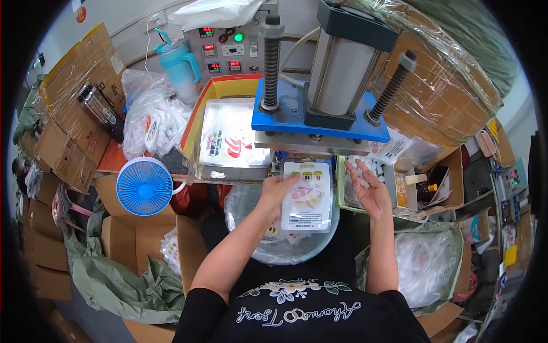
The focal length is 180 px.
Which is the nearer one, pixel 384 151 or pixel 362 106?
pixel 362 106

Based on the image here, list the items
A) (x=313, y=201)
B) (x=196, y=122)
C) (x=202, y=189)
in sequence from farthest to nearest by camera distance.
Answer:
(x=202, y=189) → (x=196, y=122) → (x=313, y=201)

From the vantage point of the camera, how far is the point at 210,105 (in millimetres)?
487

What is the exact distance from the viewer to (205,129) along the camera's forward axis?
0.451 metres

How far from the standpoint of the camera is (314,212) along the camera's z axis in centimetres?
39.3

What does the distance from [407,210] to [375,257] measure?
0.182 meters

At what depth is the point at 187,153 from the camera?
417 mm

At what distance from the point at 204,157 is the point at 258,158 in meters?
0.155

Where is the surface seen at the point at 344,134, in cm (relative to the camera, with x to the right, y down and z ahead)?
(10.6, -6.2, 25.7)

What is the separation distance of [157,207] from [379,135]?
56.0 cm

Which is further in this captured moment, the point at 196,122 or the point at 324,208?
the point at 196,122

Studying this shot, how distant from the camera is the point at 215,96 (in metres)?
0.566

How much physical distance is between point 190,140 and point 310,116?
343mm

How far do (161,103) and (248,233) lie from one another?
518 millimetres

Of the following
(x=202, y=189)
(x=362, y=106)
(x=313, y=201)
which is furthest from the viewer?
(x=202, y=189)

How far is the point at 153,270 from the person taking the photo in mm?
697

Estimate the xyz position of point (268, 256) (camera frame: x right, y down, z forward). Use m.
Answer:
(-0.024, 0.241, 0.472)

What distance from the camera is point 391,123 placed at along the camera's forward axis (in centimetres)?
34.4

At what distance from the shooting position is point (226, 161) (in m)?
0.445

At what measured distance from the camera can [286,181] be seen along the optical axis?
38.1 centimetres

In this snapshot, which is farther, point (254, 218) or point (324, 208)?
point (324, 208)

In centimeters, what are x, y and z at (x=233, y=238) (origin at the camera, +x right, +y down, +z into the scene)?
(-8.4, 12.4, 31.5)

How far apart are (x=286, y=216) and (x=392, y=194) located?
1.013ft
